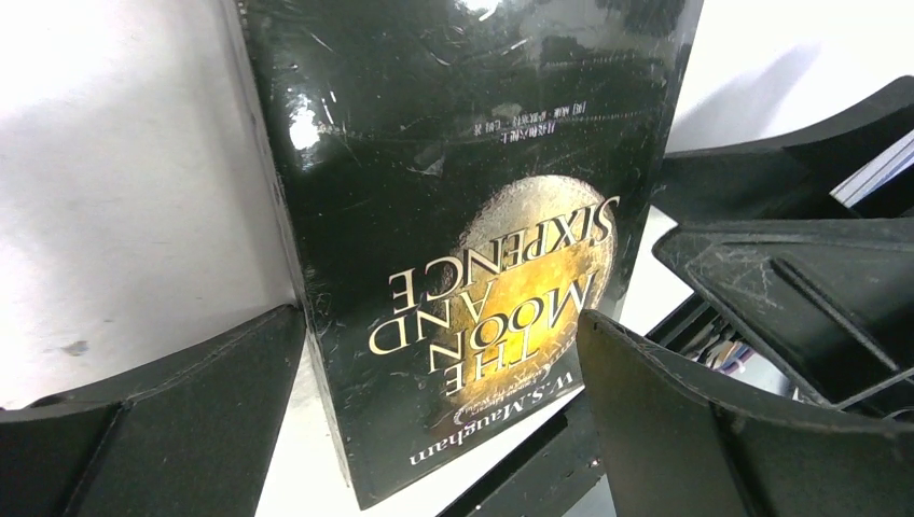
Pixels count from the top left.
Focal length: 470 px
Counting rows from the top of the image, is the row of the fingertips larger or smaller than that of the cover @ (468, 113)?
The row number is larger for the fingertips.
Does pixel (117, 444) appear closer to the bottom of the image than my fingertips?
Yes.
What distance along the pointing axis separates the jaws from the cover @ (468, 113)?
1.4 inches or so.
